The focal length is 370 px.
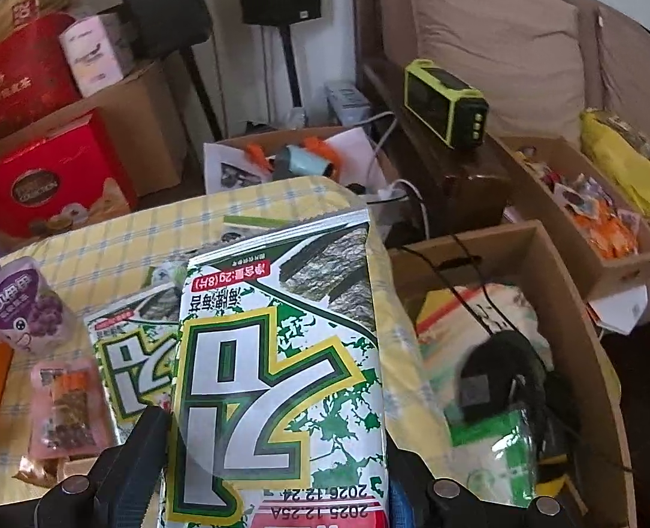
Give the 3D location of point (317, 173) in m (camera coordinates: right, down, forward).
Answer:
(-0.011, -0.172, 0.689)

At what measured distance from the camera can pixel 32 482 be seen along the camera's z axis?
15.6cm

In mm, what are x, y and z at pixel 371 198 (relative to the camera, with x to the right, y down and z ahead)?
(81, -111, 620)

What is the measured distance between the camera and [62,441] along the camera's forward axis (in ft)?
0.58

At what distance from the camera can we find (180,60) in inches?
32.38

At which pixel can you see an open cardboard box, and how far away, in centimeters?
[562, 303], 38.0 centimeters

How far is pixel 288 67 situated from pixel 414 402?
0.91 metres

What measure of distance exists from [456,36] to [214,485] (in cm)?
88.8

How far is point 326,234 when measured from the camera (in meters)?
0.14

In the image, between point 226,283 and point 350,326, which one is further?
point 226,283

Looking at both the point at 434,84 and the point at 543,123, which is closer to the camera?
the point at 434,84

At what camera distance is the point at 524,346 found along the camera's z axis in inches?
15.74

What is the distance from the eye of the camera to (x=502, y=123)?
0.72 m

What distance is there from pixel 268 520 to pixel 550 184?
75.9cm

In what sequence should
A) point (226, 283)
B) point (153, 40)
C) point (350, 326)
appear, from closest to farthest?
point (350, 326)
point (226, 283)
point (153, 40)

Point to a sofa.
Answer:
(508,40)

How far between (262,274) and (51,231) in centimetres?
72.4

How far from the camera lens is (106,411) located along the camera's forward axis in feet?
0.68

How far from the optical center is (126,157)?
657 mm
